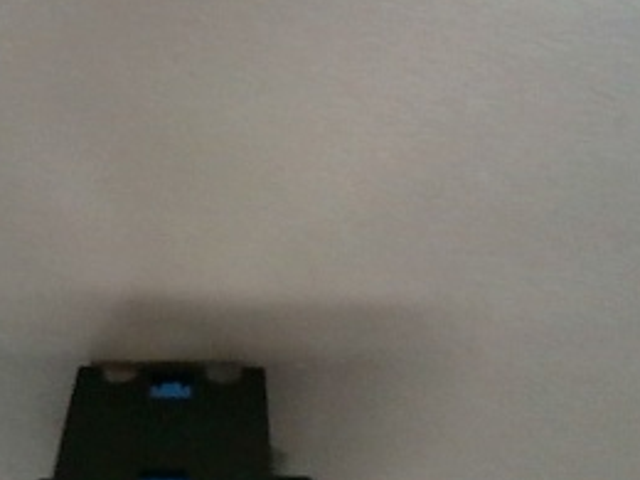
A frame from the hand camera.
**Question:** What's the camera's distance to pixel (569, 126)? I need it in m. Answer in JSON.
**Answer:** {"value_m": 0.133}

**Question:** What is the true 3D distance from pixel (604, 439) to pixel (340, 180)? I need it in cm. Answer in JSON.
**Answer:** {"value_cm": 6.9}

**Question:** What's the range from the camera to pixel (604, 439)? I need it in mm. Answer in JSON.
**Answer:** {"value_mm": 167}

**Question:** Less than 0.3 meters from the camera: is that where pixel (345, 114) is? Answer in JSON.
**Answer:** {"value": true}

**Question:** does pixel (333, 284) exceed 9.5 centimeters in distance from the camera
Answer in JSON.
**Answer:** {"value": true}

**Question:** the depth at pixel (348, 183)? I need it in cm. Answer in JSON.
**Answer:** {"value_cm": 13.4}

